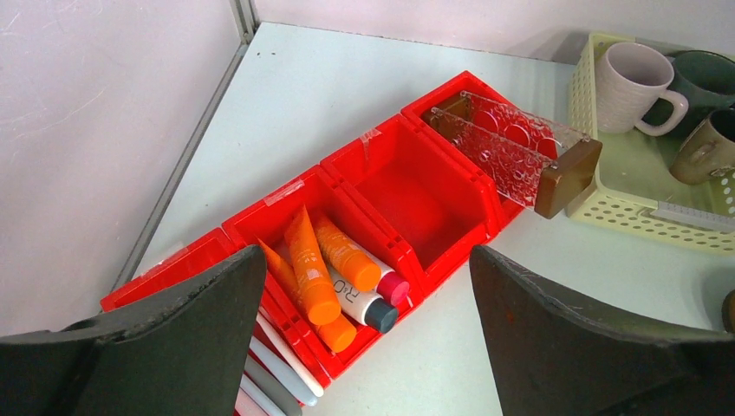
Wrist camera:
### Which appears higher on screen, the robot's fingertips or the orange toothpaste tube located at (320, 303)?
the robot's fingertips

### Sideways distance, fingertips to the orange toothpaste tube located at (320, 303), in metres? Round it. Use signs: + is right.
-0.04

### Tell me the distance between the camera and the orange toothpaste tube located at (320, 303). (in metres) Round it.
0.31

